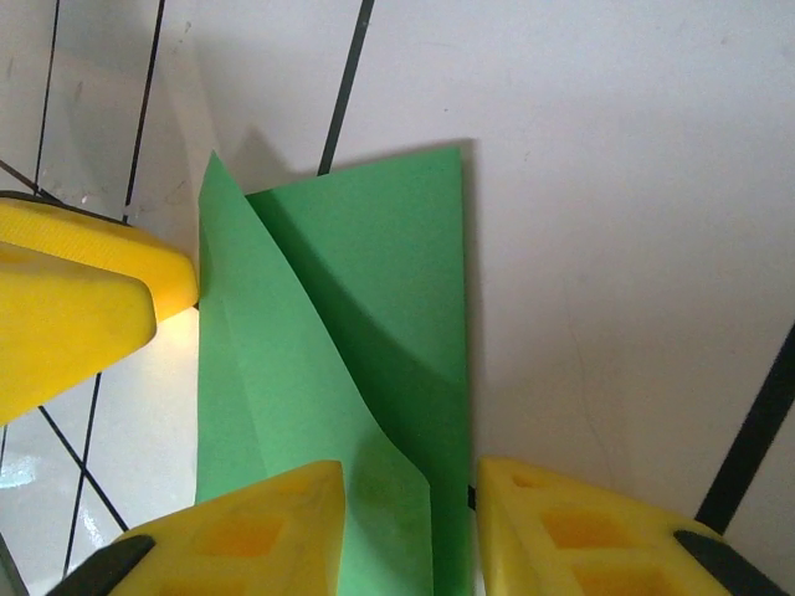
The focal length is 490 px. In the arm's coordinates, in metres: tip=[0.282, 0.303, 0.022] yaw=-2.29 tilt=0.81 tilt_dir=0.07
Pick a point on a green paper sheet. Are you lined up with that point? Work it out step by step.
Green paper sheet: at (332, 303)
Going straight down, the gripper lands at: (434, 473)
Gap right in the image ≈ -0.027 m
Gap up in the image ≈ 0.036 m
Image right, in the arm's axes = (cos(yaw), sin(yaw)) = (cos(-2.29), sin(-2.29)) = (-0.659, -0.752)
Image up, in the arm's axes = (-sin(yaw), cos(yaw)) = (0.752, -0.659)
Move = gap right * image right + gap up * image up = -0.027 * (-0.659, -0.752) + 0.036 * (0.752, -0.659) = (0.045, -0.003) m
Target = tip + move = (0.282, 0.303) + (0.045, -0.003) = (0.327, 0.300) m
Distance to move = sqrt(0.045^2 + (-0.003)^2) = 0.045 m
Lined up (within 0.02 m)? 0.045 >= 0.02, so no
